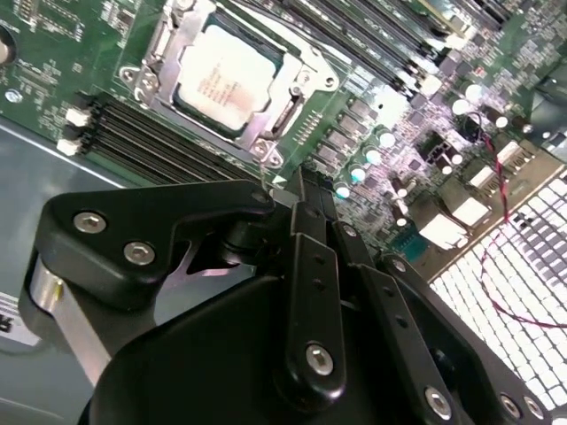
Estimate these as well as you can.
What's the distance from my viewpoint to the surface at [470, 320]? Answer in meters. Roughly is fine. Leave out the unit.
0.18
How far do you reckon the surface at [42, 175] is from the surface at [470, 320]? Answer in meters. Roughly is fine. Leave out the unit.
0.25
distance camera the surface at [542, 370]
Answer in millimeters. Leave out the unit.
140
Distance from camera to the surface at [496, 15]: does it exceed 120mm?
Yep
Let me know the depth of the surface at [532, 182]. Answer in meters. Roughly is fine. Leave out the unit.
0.18
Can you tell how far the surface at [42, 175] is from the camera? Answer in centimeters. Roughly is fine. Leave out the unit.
20
